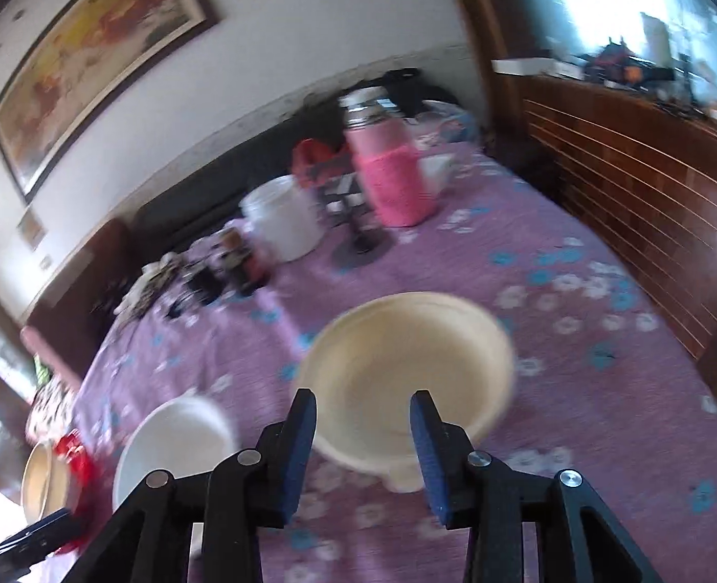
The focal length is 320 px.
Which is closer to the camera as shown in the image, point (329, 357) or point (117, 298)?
point (329, 357)

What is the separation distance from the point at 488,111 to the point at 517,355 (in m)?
1.557

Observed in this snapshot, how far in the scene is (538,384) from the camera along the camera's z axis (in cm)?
19.9

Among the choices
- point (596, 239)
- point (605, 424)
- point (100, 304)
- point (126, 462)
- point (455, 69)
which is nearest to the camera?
point (605, 424)

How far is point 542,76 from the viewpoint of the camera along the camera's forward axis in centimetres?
75.7

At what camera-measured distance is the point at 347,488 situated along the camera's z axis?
19.4 cm

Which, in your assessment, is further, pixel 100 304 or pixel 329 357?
pixel 100 304

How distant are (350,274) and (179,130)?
5.515 ft

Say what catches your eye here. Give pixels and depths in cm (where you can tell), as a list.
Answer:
- white plate (176,449): 23.9 cm
- wooden cabinet (647,208)

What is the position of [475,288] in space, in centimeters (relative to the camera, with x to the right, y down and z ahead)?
(11.3, -0.4, 28.9)

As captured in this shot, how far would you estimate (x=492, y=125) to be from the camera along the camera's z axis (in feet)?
4.437

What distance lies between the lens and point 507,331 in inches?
9.62

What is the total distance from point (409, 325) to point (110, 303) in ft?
5.173

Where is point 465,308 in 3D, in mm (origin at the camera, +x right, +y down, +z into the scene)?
(81, 13, 230)

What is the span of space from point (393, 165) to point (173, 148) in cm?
169.1

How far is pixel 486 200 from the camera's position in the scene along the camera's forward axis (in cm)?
38.2

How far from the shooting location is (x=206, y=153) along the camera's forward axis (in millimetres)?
1495

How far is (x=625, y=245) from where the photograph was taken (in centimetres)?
67.7
